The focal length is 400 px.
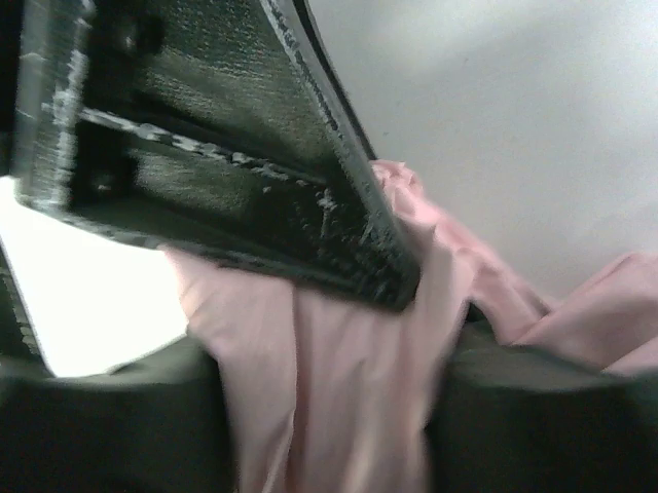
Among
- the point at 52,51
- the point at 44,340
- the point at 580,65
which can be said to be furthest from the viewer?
the point at 44,340

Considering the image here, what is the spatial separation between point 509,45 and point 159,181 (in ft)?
0.433

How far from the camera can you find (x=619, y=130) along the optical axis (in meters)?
0.140

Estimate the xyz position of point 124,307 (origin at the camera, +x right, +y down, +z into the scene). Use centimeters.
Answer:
(-10.6, 3.0, 20.2)

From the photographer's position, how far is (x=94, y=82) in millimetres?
84

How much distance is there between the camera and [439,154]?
158 mm

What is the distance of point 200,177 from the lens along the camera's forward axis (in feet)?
0.317

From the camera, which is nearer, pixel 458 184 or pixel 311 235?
pixel 311 235

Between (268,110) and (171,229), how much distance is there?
3.7 centimetres

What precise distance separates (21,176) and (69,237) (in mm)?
136

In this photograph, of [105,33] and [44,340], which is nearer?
[105,33]

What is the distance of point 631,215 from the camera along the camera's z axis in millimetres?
142

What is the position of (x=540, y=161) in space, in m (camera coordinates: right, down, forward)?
(0.078, -0.033, 0.148)

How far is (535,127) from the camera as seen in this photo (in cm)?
14.7

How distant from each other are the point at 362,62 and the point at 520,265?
0.337 ft

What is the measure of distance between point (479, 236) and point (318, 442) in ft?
0.328

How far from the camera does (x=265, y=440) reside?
3.63 inches

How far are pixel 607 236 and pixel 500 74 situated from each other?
0.236ft

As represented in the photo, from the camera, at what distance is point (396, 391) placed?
0.315ft

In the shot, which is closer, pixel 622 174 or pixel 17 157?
pixel 17 157

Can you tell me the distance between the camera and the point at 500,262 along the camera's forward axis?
0.151 metres

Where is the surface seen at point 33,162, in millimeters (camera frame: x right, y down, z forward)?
(-66, -19, 86)

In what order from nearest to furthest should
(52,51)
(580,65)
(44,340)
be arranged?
(52,51), (580,65), (44,340)
